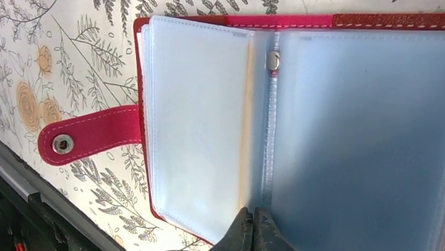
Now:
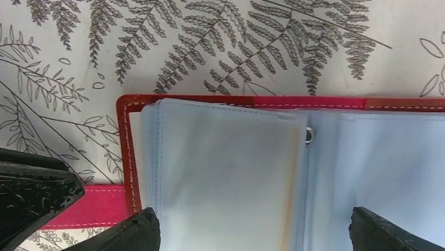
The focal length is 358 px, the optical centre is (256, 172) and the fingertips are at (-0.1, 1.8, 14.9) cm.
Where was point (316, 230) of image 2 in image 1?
[276, 166]
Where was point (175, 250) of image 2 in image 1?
[165, 170]
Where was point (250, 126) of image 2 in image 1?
[213, 44]
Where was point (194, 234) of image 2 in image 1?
[176, 155]
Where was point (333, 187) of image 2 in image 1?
[292, 119]
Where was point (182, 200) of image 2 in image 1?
[168, 119]
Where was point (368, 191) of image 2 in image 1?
[330, 126]
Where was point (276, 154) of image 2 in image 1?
[234, 75]
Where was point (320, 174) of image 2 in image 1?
[281, 103]
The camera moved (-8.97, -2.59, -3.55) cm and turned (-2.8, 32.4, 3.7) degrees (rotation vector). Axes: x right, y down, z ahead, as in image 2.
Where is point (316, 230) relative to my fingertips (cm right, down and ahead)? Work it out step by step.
Same point in image 1: (276, 166)
Lens distortion: small
Corrected for the turn = (276, 166) rotated by (2.8, -32.4, -3.7) degrees = (55, 152)
Disparity in x = 55 - 316 = -261 px
Pixels from centre = 55 - 256 = -201 px
Depth = (focal length * move right - pixels from centre * move ahead) / disparity = (358 * (-8.97) - (-201) * (-3.55)) / (-261) = (-3211.26 - 713.55) / (-261) = -3924.81 / (-261) = 15.0 cm
Right of the camera = (x - centre x) * depth / focal length = (316 - 256) * 15.0 / 358 = 2.5 cm
Down from the camera = (y - centre y) * depth / focal length = (230 - 172) * 15.0 / 358 = 2.4 cm
From the fingertips = (right, down, depth) - fingertips = (2.5, 2.4, 15.0) - (-0.1, 1.8, 14.9) = (2.6, 0.6, 0.1) cm
Is that point where the fingertips would close? maybe
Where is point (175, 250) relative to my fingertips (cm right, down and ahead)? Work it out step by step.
Same point in image 1: (165, 170)
Lens distortion: small
Corrected for the turn = (165, 170) rotated by (2.8, -32.4, -3.7) degrees = (-124, 164)
Disparity in x = -124 - 175 = -299 px
Pixels from centre = -124 - 256 = -380 px
Depth = (focal length * move right - pixels from centre * move ahead) / disparity = (358 * (-8.97) - (-380) * (-3.55)) / (-299) = (-3211.26 - 1349) / (-299) = -4560.26 / (-299) = 15.3 cm
Right of the camera = (x - centre x) * depth / focal length = (175 - 256) * 15.3 / 358 = -3.5 cm
Down from the camera = (y - centre y) * depth / focal length = (250 - 172) * 15.3 / 358 = 3.3 cm
From the fingertips = (right, down, depth) - fingertips = (-3.5, 3.3, 15.3) - (-0.1, 1.8, 14.9) = (-3.4, 1.5, 0.4) cm
Is that point where the fingertips would close? maybe
